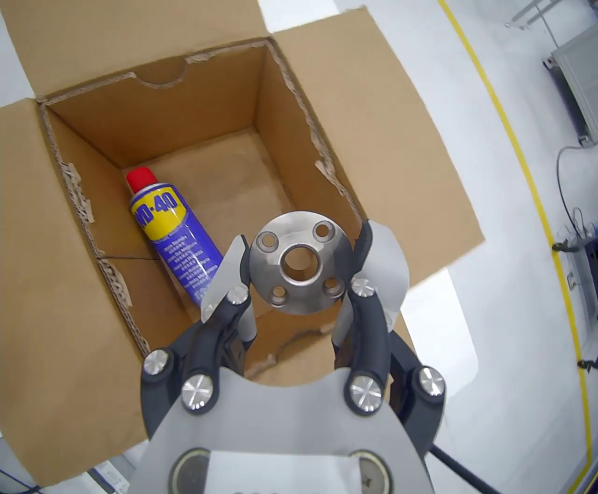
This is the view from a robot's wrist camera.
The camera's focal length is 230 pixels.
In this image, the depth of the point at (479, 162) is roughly 144.2 centimeters.
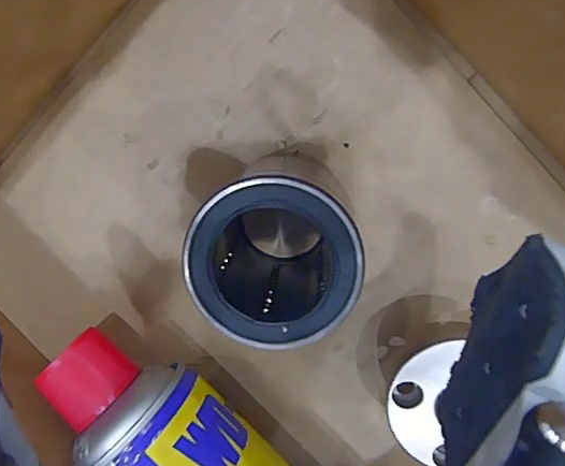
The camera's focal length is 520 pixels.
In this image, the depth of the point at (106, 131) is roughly 20.8 centimeters.
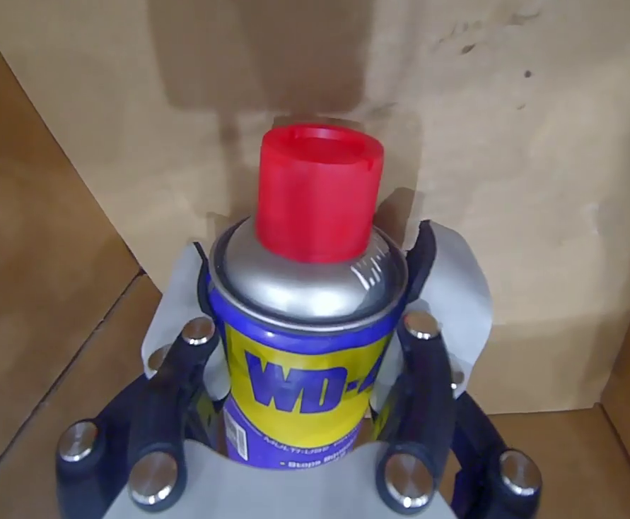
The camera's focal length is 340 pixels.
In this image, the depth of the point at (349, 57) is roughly 10.0 centimeters.
